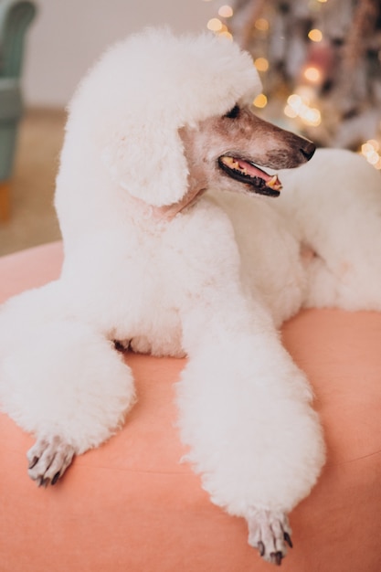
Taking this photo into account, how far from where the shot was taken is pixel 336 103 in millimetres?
2512

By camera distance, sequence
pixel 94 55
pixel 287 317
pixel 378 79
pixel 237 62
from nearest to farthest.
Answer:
pixel 237 62 < pixel 287 317 < pixel 378 79 < pixel 94 55

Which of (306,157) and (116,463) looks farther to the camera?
(306,157)

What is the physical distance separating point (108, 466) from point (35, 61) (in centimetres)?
419

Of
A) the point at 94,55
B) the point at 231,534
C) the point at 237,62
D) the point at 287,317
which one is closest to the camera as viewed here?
the point at 231,534

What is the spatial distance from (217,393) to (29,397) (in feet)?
0.88

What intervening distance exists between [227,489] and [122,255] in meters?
0.40

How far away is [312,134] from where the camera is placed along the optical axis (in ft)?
8.67

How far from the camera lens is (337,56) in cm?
252

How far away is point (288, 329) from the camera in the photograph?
132 centimetres

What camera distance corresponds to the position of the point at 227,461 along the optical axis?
2.85 ft

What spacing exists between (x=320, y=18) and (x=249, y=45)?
28cm

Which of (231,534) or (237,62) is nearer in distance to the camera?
(231,534)

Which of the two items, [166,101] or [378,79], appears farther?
[378,79]

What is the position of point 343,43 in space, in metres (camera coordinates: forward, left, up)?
(2.50, -0.57, 0.90)

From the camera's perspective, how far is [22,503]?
92 centimetres

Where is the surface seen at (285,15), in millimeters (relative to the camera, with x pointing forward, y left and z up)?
(2590, -366, 1045)

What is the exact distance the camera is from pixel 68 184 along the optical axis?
108 cm

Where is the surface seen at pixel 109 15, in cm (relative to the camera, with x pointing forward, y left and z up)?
(430, 52, 173)

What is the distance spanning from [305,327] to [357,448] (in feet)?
1.22

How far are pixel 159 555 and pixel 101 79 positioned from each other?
0.70m

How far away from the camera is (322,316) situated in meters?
1.38

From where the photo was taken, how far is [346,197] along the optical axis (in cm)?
146
